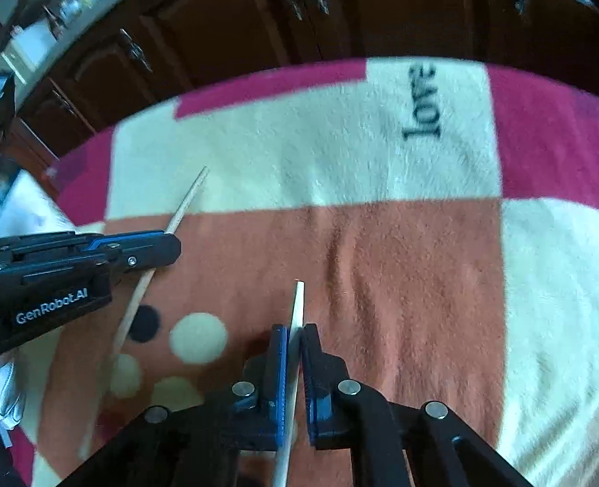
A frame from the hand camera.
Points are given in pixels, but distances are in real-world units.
Compute the norm of the vector from pixel 269,172 to pixel 343,96.
0.074 m
Which one is less deep in the scene, pixel 419,130 or pixel 91,170?
Pixel 419,130
Which one is closer up, pixel 269,172 or pixel 480,158?
Pixel 480,158
